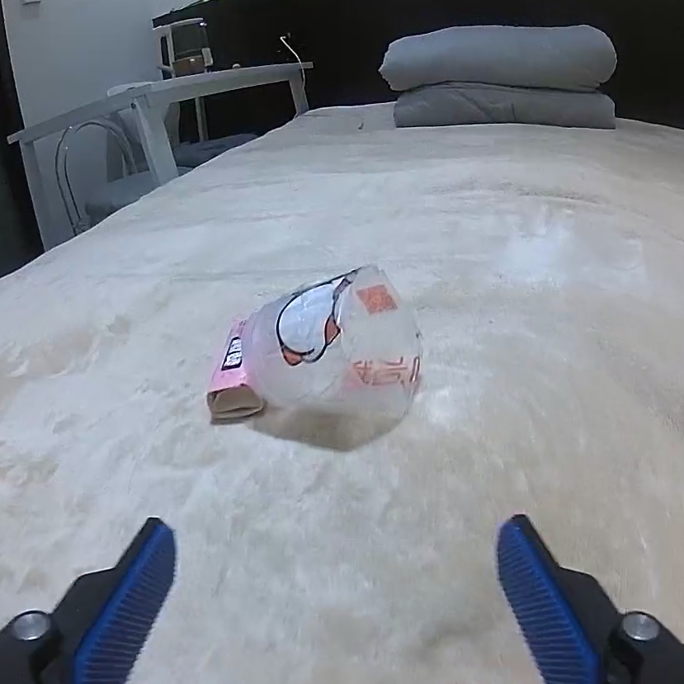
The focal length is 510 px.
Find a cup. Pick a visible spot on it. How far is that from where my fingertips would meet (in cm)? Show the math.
Where the fingertips would meet: at (335, 536), depth: about 12.9 cm
Cup: at (339, 365), depth: about 22.9 cm
Ahead = object depth - fingertip depth = 22.9 - 12.9 = 10.0 cm
Right of the fingertips: about 0.2 cm
Down from the fingertips: about -5.0 cm
Distance = sqrt(ahead^2 + right^2 + down^2) = sqrt(10.0^2 + 0.2^2 + (-5.0)^2) = 11.2 cm
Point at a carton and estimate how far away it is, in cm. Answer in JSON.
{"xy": [233, 378], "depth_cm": 28.5}
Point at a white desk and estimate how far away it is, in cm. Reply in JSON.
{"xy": [154, 141], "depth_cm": 106.5}
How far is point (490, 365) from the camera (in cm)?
28.3
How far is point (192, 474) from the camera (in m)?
0.266
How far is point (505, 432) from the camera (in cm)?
24.0
